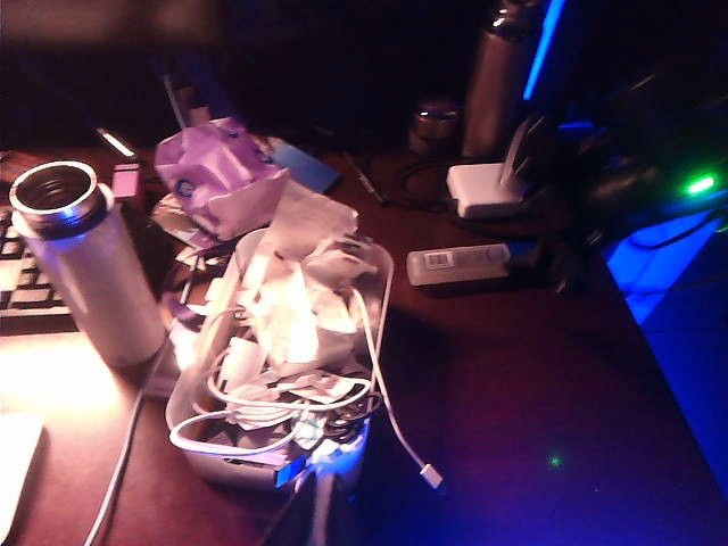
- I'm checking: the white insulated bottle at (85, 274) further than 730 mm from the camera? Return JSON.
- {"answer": false}
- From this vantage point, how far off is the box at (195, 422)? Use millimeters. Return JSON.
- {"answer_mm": 398}
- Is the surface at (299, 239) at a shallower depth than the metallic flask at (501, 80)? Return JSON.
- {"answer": true}
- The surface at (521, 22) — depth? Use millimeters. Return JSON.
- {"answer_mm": 602}
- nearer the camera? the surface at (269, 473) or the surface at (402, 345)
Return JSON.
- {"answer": "surface at (269, 473)"}
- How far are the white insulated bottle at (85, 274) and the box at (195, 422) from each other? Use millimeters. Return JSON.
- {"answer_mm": 141}
